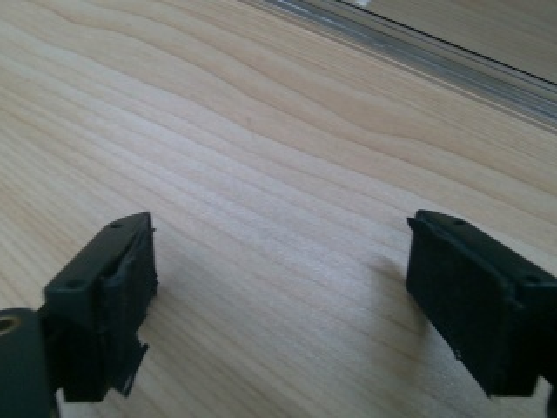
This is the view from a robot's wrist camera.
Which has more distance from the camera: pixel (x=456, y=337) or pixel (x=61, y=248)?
pixel (x=61, y=248)
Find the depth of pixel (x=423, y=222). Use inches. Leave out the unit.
3
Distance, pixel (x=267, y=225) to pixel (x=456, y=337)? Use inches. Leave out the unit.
2
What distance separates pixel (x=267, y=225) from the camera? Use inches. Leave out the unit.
4
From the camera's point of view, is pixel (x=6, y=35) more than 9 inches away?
Nope.
